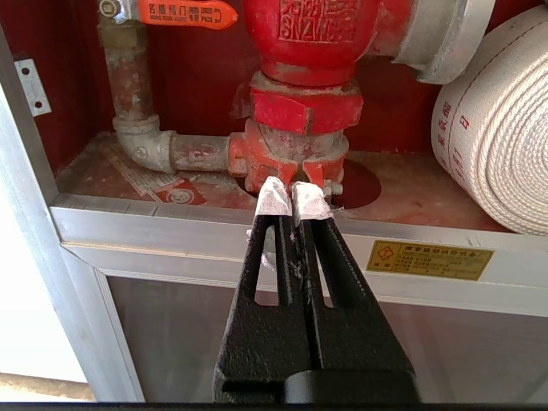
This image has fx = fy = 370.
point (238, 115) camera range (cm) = 40.0
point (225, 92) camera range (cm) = 38.5
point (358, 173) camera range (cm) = 37.9
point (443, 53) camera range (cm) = 25.3
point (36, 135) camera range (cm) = 26.9
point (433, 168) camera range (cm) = 38.5
